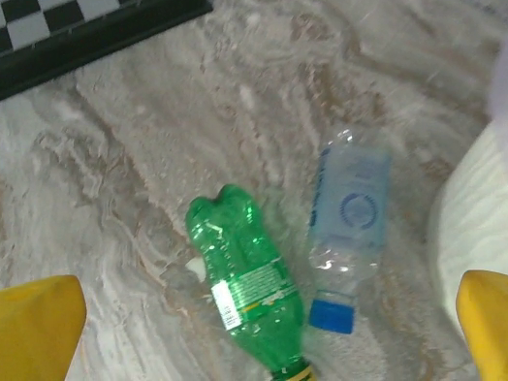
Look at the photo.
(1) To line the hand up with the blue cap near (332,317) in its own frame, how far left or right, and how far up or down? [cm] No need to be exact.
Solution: Right 5 cm, down 15 cm
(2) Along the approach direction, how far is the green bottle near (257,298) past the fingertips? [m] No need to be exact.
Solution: ~0.12 m
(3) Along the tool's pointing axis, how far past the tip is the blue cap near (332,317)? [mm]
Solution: ~123 mm
